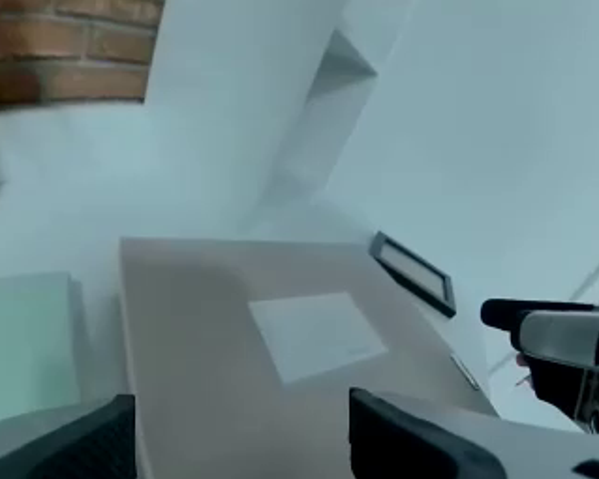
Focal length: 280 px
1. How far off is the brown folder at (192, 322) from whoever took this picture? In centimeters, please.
about 13.9 cm
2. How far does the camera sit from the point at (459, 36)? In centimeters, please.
about 40.8 cm
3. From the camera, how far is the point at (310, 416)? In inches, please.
about 5.0 in
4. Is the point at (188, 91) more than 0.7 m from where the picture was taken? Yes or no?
no
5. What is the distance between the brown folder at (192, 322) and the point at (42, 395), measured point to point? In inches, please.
about 3.4 in
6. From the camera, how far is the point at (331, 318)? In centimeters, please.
about 19.2 cm
